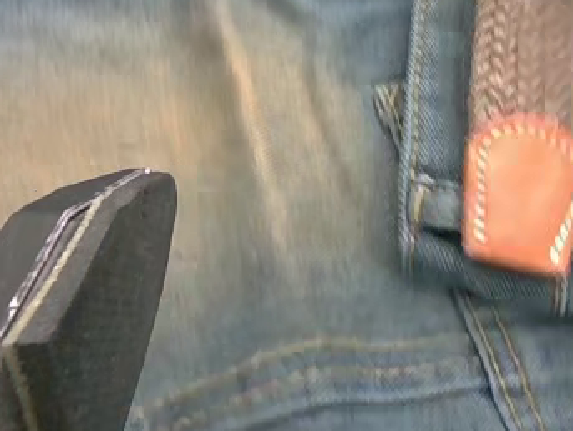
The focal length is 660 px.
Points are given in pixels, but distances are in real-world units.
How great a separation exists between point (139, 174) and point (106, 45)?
92 millimetres

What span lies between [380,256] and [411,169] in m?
0.023

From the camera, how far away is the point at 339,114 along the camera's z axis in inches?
6.87

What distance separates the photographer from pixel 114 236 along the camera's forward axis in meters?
0.077

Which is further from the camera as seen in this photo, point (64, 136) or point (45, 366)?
point (64, 136)

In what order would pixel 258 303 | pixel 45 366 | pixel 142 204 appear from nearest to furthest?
pixel 45 366, pixel 142 204, pixel 258 303

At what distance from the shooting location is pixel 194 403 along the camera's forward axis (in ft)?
0.494

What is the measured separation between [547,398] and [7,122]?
154 millimetres

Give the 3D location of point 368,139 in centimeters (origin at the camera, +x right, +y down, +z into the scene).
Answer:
(2.2, -2.0, 17.3)

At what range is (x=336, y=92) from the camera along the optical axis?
6.97 inches

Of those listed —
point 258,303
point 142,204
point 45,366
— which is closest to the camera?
point 45,366

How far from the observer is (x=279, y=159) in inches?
6.59

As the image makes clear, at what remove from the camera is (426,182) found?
162 mm

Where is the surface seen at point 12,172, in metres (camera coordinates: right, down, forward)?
(-0.065, -0.011, 0.164)

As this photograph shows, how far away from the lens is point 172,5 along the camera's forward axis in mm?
183

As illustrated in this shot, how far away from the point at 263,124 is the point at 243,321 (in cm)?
5.0

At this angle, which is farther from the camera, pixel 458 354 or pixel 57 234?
pixel 458 354

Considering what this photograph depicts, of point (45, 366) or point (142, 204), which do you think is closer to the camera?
point (45, 366)

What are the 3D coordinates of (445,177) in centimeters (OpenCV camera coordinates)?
(4.0, -1.0, 16.3)

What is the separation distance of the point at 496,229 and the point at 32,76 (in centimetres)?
12.3

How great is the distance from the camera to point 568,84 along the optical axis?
166mm

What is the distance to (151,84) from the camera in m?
0.175

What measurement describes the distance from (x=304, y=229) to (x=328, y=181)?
14 millimetres
